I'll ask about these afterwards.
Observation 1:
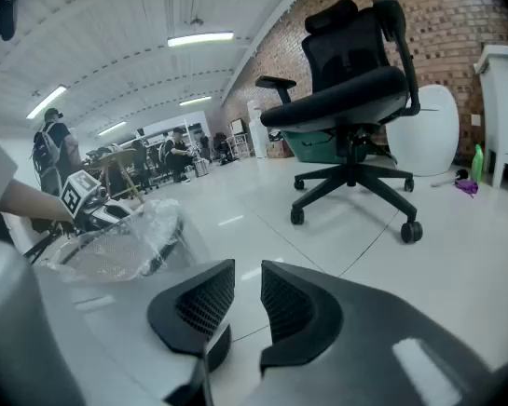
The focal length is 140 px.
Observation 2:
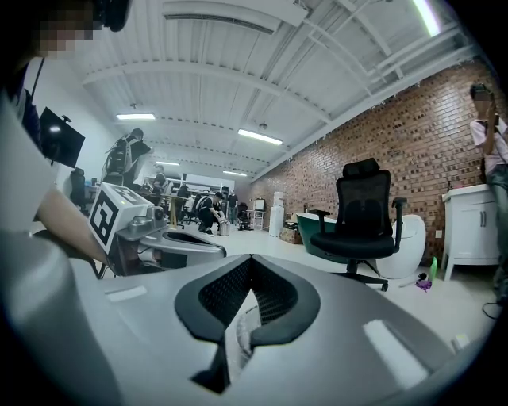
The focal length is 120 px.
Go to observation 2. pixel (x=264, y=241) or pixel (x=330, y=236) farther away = pixel (x=264, y=241)
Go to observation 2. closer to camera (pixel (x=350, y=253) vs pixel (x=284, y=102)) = pixel (x=350, y=253)
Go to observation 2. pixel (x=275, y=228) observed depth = 11ft
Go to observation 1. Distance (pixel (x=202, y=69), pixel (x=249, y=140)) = 9ft
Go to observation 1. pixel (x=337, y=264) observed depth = 1ft
